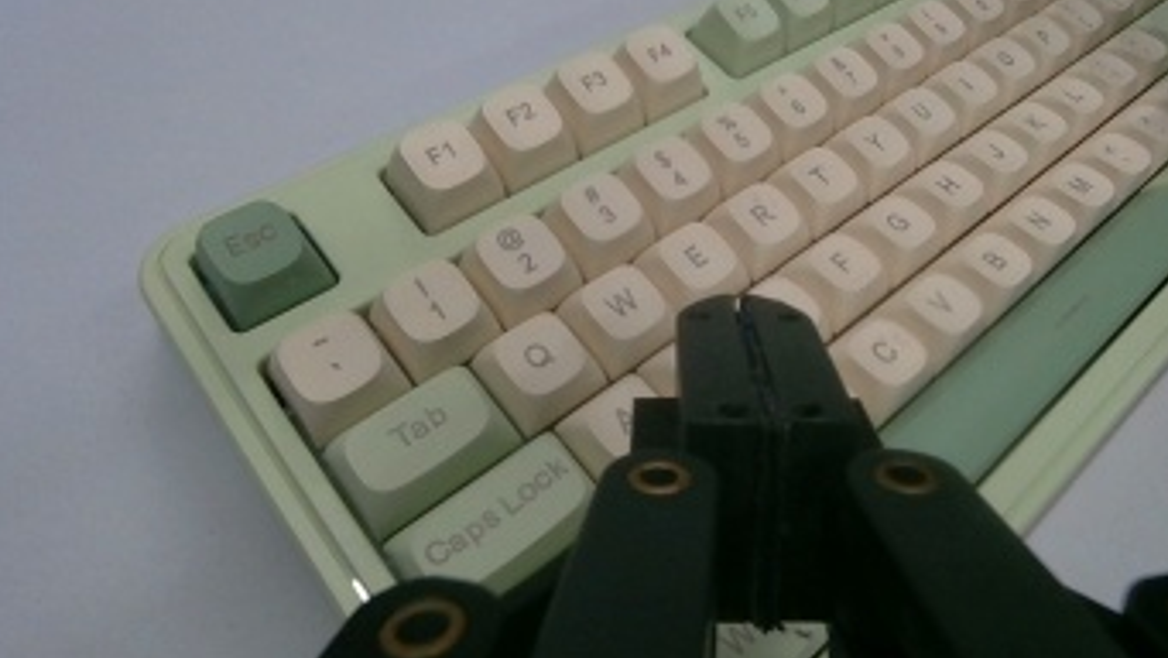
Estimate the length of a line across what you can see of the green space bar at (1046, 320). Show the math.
Physical span ≈ 1.8 cm
Edge pixels: (1024, 296), (1087, 364)
Apparent span = sqrt((1087 - 1024)^2 + (364 - 296)^2) = 93 px
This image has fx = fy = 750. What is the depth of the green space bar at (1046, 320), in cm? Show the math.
Distance from the camera = focal length * physical span / apparent span = 750 * 1.8 / 93 = 14.5 cm
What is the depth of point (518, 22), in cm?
23.2
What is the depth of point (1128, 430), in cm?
17.1
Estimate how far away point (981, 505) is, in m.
0.07
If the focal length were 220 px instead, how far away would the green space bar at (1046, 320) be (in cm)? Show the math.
Distance from the camera = focal length * physical span / apparent span = 220 * 1.8 / 93 = 4.3 cm
